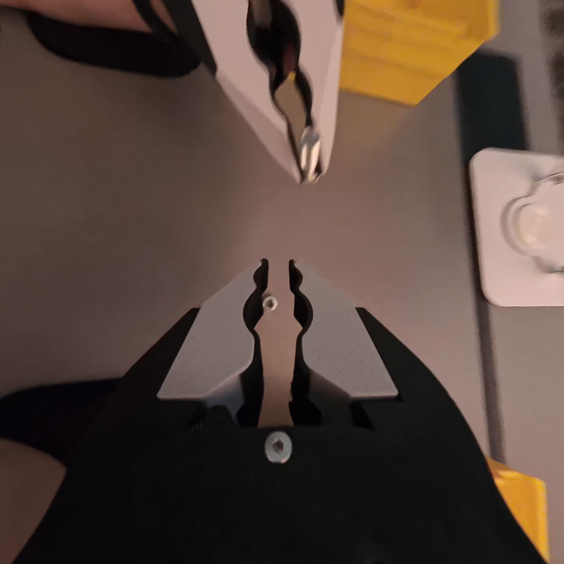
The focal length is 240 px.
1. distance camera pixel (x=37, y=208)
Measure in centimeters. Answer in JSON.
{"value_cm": 25.2}
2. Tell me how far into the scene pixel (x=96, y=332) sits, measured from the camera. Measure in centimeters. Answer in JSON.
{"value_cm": 24.9}
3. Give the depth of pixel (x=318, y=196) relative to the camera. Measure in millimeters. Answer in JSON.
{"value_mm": 301}
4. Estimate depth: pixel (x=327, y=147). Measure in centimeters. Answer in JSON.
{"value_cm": 12.5}
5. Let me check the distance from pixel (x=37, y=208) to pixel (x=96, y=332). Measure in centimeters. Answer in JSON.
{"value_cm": 14.7}
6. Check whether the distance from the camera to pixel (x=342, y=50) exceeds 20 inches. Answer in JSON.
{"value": false}
